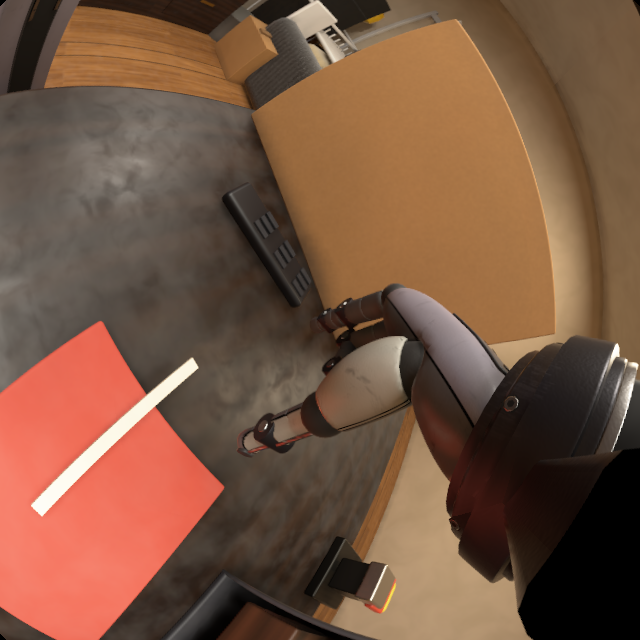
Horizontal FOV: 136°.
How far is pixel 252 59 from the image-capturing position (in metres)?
1.188

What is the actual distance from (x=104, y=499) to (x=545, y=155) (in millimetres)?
3330

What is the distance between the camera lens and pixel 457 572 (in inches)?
54.96

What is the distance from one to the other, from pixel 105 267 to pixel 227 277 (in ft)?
0.429

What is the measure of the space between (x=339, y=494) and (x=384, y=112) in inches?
22.00

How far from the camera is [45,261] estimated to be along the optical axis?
0.390 feet

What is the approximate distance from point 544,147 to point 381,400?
3192 mm

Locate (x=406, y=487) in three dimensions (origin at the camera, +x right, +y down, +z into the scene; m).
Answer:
(0.999, 1.935, 2.595)

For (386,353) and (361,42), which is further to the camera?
(361,42)

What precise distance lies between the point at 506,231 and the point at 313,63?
6.178 ft

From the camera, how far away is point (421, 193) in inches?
11.30

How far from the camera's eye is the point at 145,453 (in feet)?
0.509

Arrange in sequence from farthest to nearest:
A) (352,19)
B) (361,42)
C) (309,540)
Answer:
(361,42)
(352,19)
(309,540)

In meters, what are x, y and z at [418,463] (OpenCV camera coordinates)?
(1.218, 1.774, 2.862)

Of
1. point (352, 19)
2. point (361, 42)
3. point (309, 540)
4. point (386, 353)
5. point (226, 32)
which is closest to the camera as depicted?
point (386, 353)

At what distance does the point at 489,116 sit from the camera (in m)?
0.205

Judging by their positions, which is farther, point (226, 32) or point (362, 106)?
point (226, 32)

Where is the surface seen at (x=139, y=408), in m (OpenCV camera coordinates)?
(-0.131, 0.064, 0.158)

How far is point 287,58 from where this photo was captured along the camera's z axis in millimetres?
1212

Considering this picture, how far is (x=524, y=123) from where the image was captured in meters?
1.605

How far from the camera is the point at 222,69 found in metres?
1.291

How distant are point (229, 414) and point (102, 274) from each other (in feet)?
0.573

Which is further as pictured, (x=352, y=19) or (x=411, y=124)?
(x=352, y=19)
